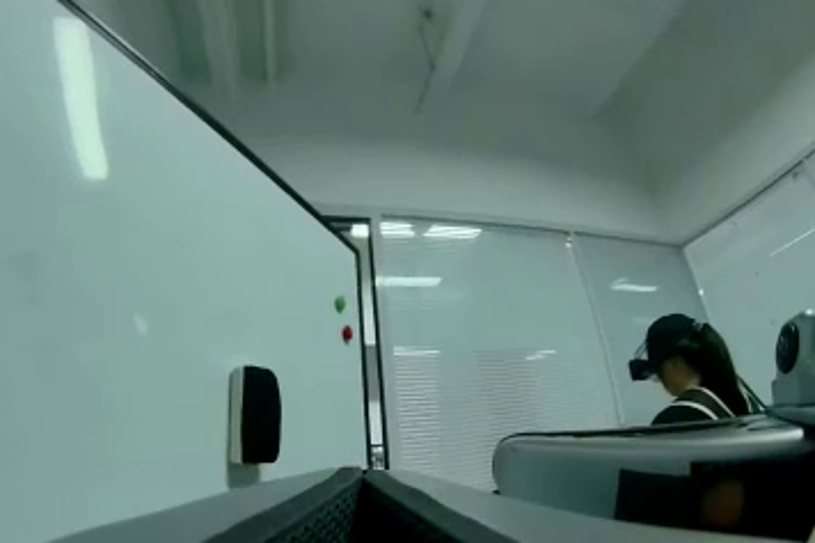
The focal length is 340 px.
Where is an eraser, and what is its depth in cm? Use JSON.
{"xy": [255, 415], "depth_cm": 36.7}
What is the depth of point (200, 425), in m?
0.33
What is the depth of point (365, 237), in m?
1.79
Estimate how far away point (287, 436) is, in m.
0.45
